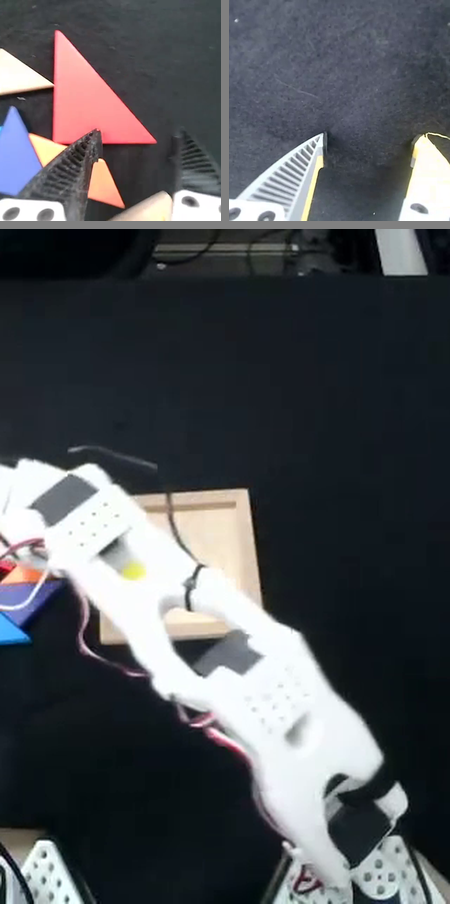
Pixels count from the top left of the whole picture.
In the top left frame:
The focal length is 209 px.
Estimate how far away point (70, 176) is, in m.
0.092
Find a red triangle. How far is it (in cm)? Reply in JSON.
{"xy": [84, 111], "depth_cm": 14.3}
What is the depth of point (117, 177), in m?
0.153
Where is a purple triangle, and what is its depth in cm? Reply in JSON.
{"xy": [8, 157], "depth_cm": 12.8}
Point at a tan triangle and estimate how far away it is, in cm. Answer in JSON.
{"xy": [8, 76], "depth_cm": 13.0}
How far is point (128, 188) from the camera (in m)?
0.155
